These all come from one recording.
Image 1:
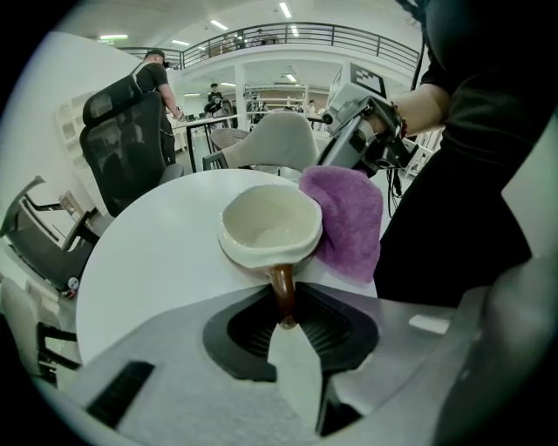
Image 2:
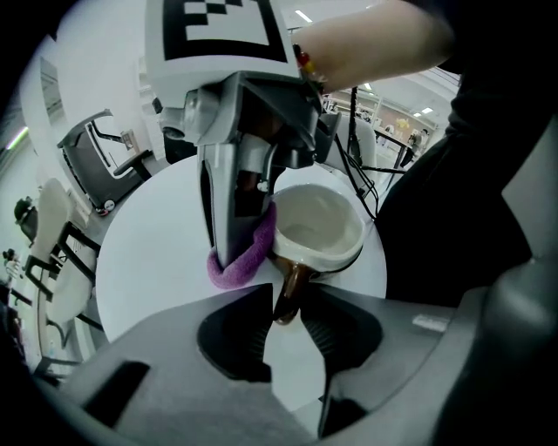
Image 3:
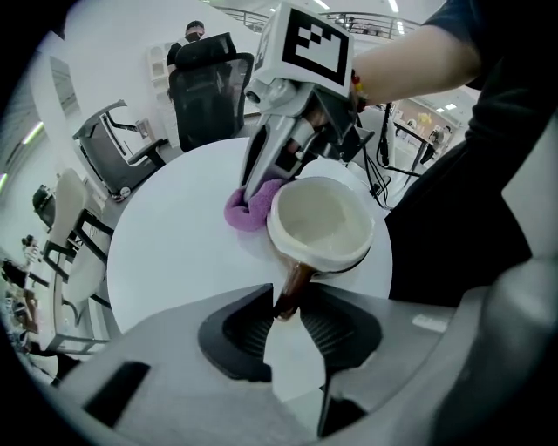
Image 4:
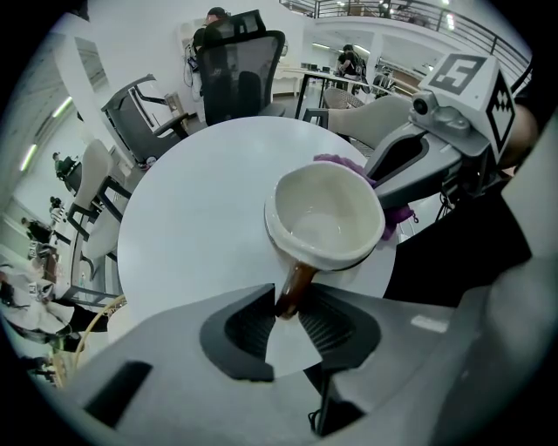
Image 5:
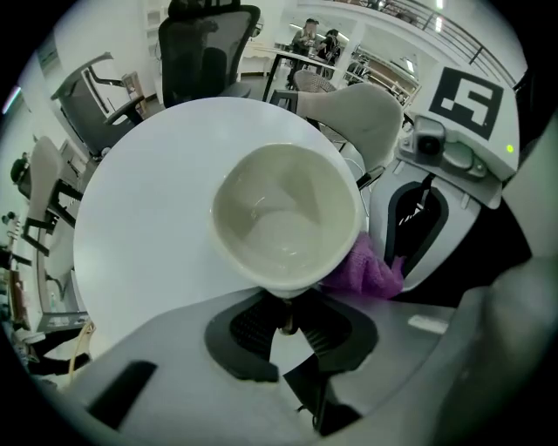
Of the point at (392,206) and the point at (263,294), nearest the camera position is the point at (263,294).
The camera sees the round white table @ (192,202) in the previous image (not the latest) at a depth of 18.8 centimeters.
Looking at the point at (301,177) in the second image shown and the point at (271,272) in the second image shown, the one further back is the point at (301,177) in the second image shown.
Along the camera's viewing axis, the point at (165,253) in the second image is 14.6 centimeters out.
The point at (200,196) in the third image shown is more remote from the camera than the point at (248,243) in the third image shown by 3.8 centimeters.
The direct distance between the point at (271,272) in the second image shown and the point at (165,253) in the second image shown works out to 15.4 centimeters.
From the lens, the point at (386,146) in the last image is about 39.6 centimeters away.
